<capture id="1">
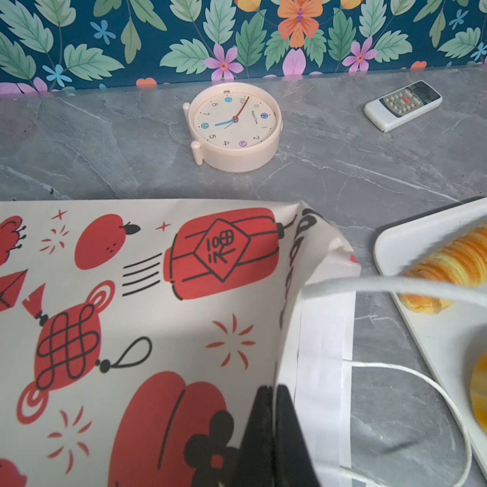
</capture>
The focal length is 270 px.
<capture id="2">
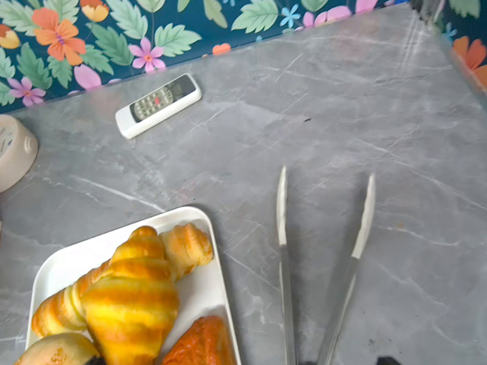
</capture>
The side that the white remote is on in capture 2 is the left.
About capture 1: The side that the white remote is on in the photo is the right.
